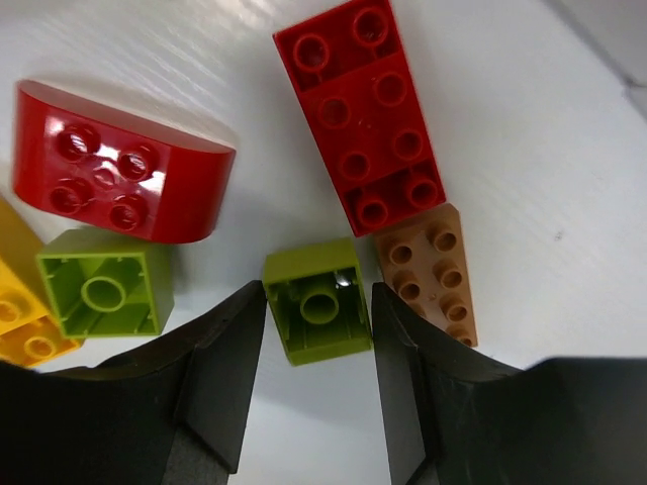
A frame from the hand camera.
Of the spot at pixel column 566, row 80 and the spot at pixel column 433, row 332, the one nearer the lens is the spot at pixel column 433, row 332.
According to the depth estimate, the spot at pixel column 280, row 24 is 116mm from the camera.
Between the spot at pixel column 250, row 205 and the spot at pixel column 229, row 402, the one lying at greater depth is the spot at pixel column 250, row 205.
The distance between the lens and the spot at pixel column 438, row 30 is 120mm.
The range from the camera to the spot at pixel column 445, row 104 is 130mm.
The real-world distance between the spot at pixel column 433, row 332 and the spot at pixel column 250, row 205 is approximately 77mm.
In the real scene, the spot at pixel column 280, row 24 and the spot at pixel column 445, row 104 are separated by 57mm, point to point.
